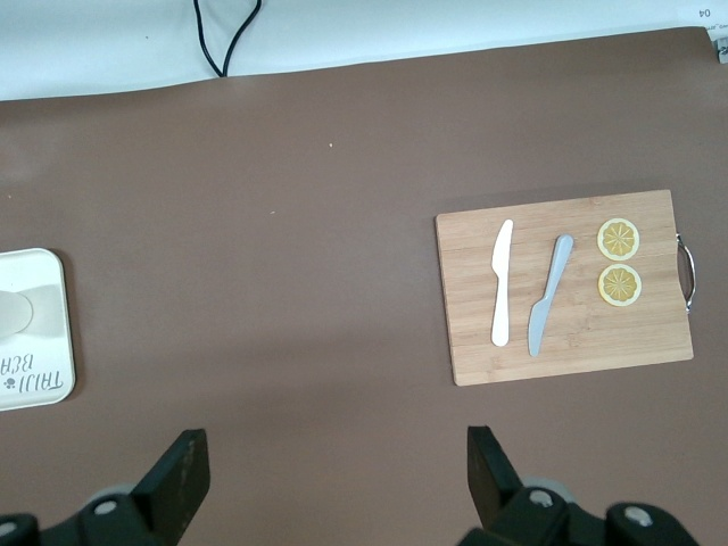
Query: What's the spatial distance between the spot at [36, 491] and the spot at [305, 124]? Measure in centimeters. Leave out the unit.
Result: 64.3
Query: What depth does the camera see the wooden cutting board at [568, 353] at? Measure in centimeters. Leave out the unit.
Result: 60.3
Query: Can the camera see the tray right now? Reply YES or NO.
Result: YES
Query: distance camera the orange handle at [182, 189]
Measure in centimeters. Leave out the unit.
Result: Not found
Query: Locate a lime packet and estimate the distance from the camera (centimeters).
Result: Not in the image
